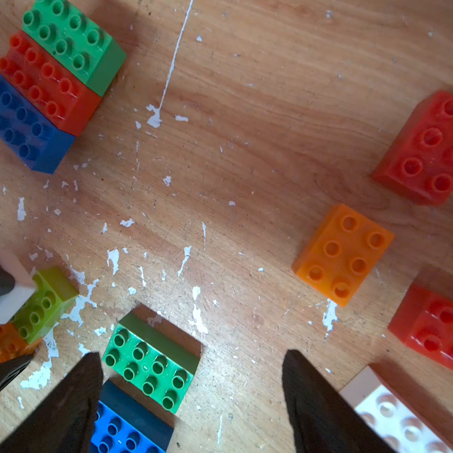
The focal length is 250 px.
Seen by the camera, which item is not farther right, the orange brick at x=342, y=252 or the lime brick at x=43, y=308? the lime brick
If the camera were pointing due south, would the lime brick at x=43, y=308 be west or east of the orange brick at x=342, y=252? east
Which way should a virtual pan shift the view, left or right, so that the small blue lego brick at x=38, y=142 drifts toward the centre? left
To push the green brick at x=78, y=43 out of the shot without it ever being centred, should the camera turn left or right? right
